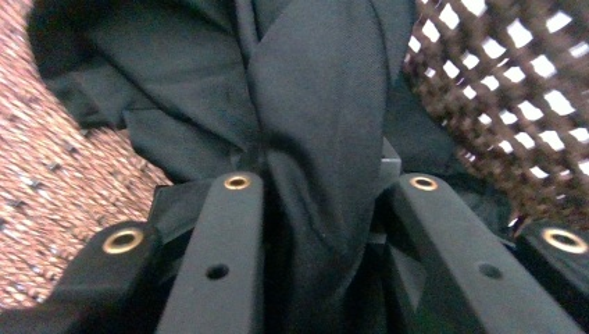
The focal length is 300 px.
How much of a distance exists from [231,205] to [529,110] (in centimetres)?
10.3

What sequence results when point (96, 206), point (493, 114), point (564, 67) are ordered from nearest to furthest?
point (564, 67)
point (493, 114)
point (96, 206)

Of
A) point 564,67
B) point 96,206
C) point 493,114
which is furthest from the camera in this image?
point 96,206

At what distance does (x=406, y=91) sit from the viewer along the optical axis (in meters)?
0.143

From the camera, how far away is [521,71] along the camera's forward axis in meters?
0.093

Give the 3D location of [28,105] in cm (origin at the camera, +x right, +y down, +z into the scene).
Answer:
(-11.8, -2.8, 13.3)

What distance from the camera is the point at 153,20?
0.423 feet

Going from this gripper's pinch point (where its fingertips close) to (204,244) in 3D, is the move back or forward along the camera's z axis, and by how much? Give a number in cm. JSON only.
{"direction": "back", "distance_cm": 4.9}

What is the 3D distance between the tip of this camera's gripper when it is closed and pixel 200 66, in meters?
0.061

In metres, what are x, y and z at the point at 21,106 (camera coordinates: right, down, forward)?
(-0.121, -0.027, 0.132)

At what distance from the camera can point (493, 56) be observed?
0.097 metres

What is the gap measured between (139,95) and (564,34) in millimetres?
147

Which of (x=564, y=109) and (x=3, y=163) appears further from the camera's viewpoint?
(x=3, y=163)

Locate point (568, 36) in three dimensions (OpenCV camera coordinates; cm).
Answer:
(7.0, -3.3, 7.7)

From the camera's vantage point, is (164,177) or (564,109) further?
(164,177)

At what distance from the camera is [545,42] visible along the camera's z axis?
8.2 cm

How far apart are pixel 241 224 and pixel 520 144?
112 mm

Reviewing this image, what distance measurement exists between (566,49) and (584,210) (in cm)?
6.9

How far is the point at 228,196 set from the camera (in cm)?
7.4

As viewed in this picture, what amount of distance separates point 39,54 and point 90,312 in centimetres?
13.1

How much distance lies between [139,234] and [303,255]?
39 millimetres

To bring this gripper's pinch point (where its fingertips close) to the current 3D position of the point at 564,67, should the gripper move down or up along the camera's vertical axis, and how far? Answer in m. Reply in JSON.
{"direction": "up", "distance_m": 0.023}

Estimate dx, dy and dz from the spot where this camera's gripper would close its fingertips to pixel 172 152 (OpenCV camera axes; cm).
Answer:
(-5.6, -0.2, 2.0)

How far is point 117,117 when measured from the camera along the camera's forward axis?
129 mm

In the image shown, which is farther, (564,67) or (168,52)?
(168,52)

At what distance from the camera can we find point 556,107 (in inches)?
3.66

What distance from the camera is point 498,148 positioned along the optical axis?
12.5 centimetres
